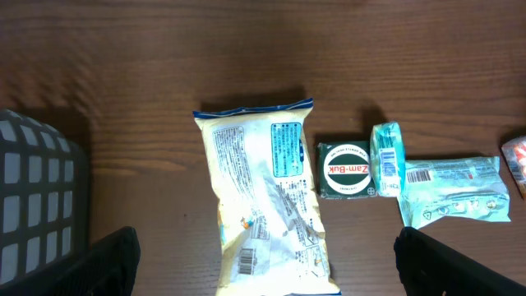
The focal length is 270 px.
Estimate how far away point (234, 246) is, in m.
0.289
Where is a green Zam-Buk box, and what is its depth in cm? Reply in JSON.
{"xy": [343, 172], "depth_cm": 29.7}
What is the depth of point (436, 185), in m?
0.292
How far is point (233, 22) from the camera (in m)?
0.343
